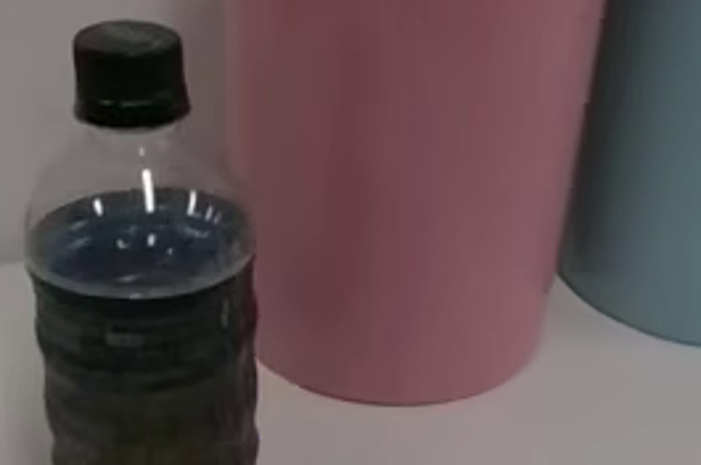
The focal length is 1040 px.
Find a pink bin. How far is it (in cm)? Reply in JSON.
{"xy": [411, 51], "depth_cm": 36.0}
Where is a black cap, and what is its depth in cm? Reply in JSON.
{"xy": [123, 75], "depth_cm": 27.8}
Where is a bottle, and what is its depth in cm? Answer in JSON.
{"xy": [141, 281], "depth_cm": 29.0}
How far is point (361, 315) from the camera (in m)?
0.421
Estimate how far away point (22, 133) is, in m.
0.491
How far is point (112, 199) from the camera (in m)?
0.291
